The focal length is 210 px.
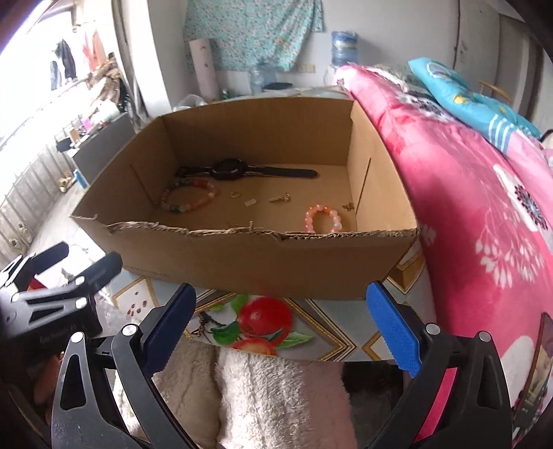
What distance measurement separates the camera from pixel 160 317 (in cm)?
7.6

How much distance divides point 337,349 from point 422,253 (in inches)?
6.40

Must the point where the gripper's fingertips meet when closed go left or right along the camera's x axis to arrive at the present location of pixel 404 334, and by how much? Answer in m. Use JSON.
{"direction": "right", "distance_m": 0.047}

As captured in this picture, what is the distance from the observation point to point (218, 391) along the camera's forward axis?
198 mm

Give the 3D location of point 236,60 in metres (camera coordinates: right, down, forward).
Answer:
(-0.470, -1.680, 1.619)

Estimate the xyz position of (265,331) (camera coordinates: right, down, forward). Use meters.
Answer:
(-0.017, 0.097, 0.182)

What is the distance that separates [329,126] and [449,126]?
0.411m

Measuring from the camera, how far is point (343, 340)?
0.171 m

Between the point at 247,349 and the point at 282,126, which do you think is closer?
the point at 247,349

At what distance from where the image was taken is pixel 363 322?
180 mm

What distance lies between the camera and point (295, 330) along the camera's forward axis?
0.181 metres

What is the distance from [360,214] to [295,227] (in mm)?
79

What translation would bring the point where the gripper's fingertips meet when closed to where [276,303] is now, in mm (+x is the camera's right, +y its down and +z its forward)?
(-8, 38, 69)

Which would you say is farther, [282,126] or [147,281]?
[282,126]

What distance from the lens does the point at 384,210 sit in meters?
0.156

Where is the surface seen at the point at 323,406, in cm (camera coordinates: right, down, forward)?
(4.1, 18.3, 15.6)

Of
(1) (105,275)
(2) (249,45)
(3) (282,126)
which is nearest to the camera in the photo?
(1) (105,275)

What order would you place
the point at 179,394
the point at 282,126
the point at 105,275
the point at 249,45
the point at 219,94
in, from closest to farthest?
the point at 105,275 < the point at 179,394 < the point at 282,126 < the point at 249,45 < the point at 219,94

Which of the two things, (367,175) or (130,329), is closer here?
(130,329)

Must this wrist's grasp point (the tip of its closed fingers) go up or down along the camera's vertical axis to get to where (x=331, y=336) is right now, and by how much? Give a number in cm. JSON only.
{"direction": "down", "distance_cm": 6.5}

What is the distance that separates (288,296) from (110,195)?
0.787ft

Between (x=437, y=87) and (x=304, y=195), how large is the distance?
0.691 m

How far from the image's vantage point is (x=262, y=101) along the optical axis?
254 mm

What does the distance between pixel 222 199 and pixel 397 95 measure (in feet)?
1.992

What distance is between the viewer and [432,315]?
7.13 inches

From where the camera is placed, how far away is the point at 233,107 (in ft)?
0.865

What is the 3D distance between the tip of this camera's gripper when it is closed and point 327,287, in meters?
0.055
